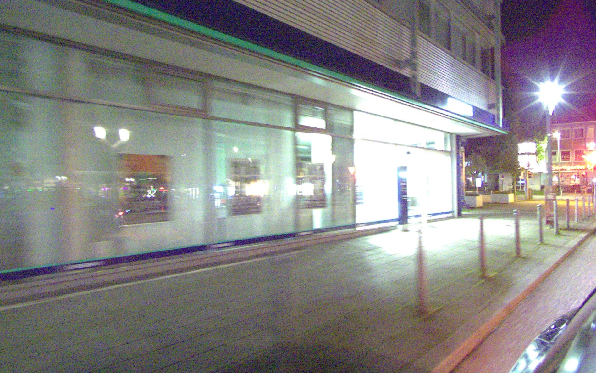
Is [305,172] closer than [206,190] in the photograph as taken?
No

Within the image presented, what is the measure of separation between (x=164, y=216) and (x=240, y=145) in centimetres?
225

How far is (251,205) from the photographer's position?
699 cm

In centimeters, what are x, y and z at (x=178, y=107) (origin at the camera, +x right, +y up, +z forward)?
(-207, 131, 538)

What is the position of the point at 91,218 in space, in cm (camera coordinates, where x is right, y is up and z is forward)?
(-337, -50, 505)

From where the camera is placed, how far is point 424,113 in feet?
32.2

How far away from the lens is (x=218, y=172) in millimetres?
6591

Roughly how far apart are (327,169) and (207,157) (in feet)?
11.3

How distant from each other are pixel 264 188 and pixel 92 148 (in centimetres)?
354

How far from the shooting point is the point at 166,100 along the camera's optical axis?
586 centimetres

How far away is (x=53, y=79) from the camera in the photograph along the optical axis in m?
4.37

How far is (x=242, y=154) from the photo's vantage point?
701cm

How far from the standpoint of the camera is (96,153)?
4789mm

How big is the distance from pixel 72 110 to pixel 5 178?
4.16 ft

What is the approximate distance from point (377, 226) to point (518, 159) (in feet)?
80.3

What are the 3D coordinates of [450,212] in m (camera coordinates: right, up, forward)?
(6.35, -1.05, 13.06)

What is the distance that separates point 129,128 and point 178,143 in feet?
2.87

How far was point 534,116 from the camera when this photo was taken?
153ft

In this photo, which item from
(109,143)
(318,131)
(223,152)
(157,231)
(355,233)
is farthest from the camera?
(355,233)

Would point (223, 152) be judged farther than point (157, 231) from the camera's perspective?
Yes

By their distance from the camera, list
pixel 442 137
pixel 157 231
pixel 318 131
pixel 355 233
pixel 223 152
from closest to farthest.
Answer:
pixel 157 231 → pixel 223 152 → pixel 318 131 → pixel 355 233 → pixel 442 137

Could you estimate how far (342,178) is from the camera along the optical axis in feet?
29.3

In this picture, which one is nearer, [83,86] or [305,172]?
[83,86]
